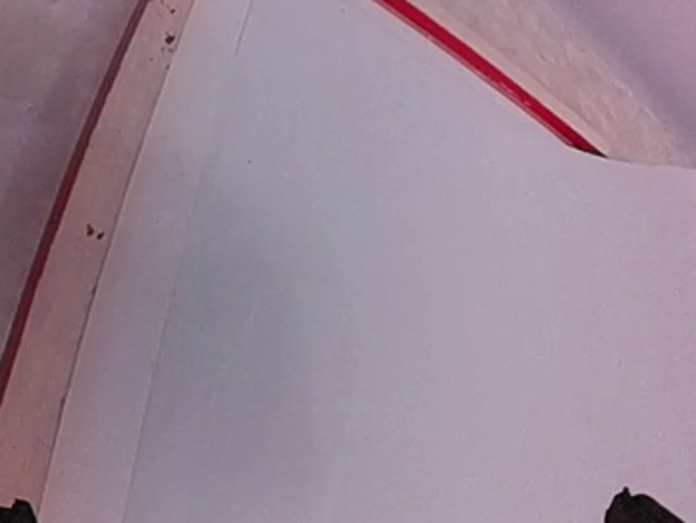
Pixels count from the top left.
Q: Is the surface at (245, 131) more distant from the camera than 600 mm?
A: No.
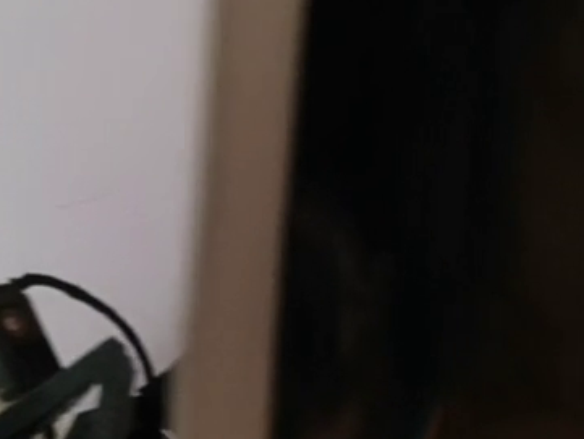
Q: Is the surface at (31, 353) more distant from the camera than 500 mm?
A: No.
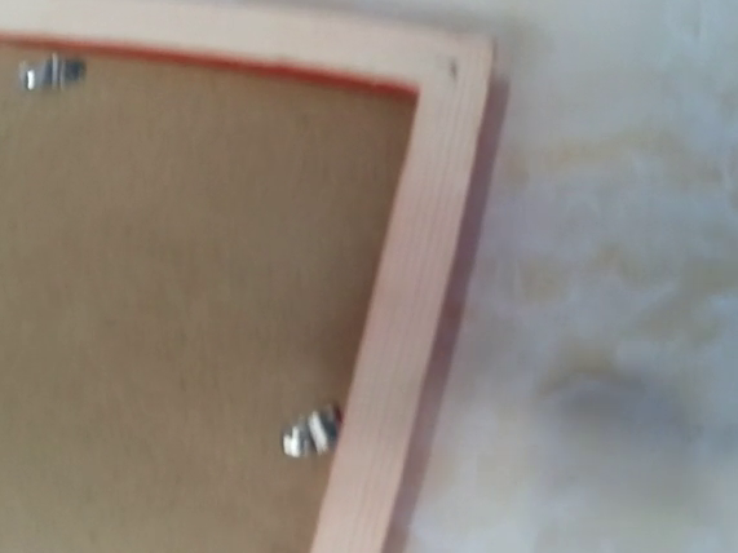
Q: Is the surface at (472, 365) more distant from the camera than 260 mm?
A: No.
